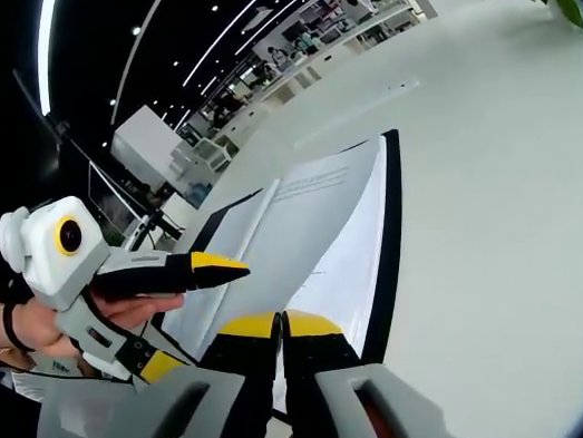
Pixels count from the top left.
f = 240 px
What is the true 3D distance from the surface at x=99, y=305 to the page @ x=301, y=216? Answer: 0.231 meters
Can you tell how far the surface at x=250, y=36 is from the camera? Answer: 4.613 meters
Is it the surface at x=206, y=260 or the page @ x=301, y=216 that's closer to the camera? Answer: the surface at x=206, y=260
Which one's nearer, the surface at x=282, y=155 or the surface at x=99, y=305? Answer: the surface at x=99, y=305
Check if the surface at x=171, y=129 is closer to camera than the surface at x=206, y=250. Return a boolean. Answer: false
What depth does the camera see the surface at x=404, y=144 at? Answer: 0.238 meters
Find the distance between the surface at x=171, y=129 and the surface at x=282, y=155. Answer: 4.816 meters
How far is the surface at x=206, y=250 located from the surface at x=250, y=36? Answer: 6.357 meters
